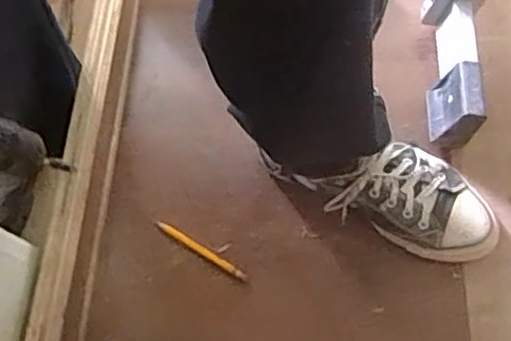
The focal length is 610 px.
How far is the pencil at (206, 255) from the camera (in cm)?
68.7
